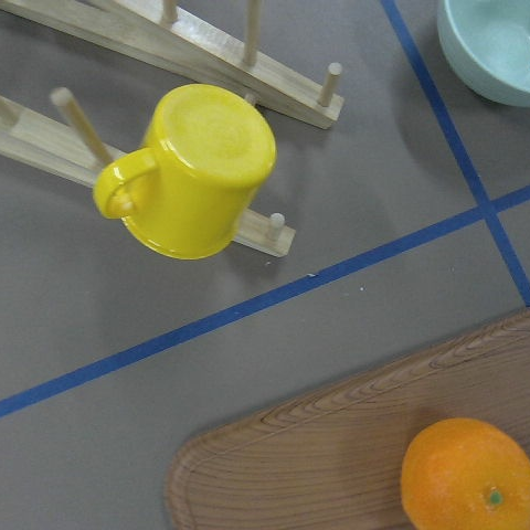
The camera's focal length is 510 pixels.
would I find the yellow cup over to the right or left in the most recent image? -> Left
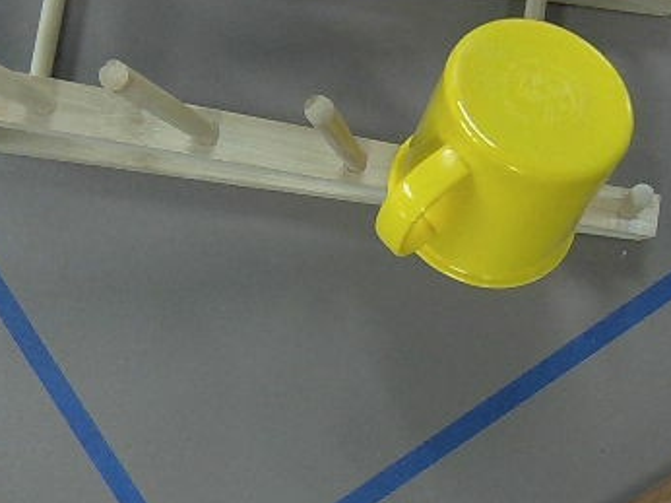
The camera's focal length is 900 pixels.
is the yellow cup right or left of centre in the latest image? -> Right
